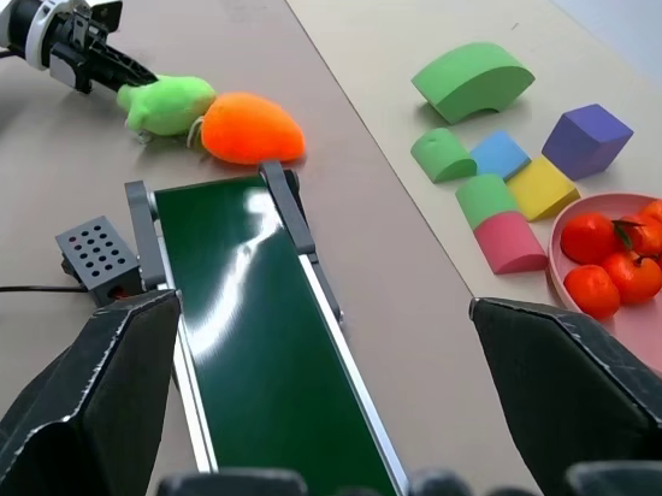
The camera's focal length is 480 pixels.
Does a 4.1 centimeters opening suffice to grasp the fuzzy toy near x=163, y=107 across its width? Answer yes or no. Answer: no
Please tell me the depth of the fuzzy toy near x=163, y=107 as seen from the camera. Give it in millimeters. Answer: 432
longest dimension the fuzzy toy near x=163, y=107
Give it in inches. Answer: 3.4
